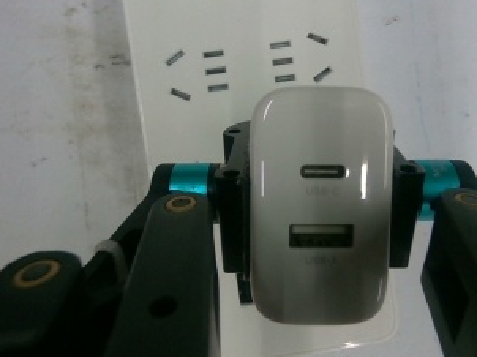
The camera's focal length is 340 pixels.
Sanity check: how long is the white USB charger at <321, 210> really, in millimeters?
Judging from the image, the white USB charger at <321, 210> is about 60 mm long.
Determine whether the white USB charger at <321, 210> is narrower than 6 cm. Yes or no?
yes
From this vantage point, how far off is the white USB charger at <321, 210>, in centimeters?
The range from the camera to the white USB charger at <321, 210> is 8 cm.
